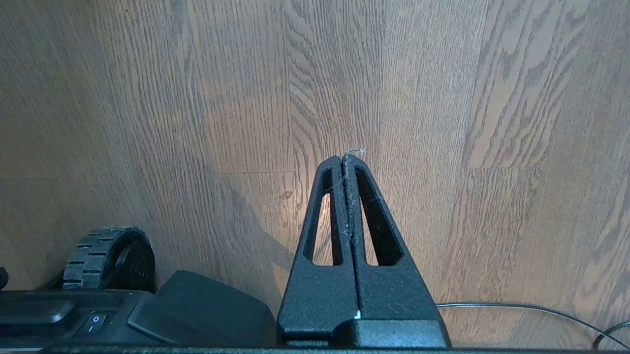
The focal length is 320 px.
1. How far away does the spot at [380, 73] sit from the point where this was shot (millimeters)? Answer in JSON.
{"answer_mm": 417}
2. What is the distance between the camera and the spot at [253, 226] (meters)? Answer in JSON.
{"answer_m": 0.523}
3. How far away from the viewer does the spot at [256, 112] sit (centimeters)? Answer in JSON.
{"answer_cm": 44.7}
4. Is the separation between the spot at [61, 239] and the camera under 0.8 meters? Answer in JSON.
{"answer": true}
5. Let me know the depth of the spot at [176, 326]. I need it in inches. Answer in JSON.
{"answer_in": 14.1}
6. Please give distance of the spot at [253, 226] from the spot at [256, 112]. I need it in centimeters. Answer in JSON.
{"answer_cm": 18.9}
